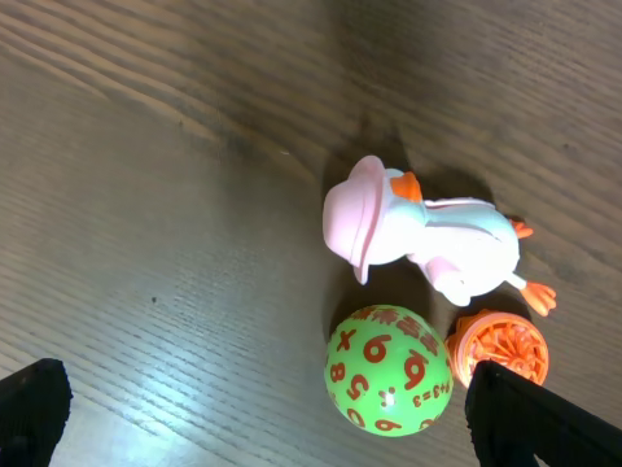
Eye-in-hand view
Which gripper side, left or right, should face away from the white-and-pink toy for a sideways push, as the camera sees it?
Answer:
left
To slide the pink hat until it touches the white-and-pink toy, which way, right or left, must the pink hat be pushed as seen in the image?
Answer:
right
